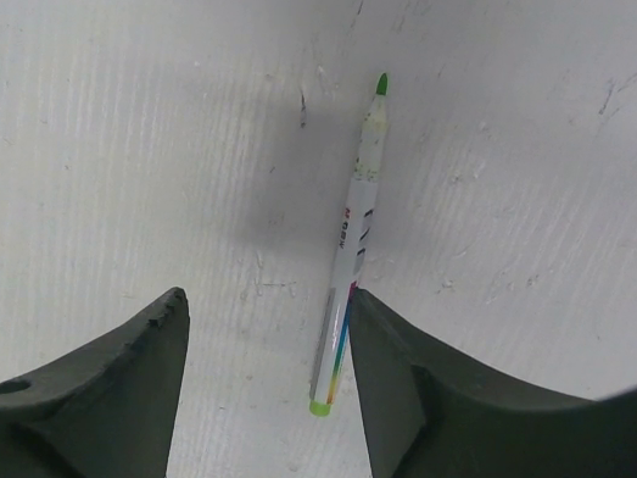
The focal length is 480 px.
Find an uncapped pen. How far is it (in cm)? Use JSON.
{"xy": [356, 245], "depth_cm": 18.2}
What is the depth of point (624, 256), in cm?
16.8
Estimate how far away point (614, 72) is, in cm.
15.2
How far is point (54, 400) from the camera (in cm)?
6.3
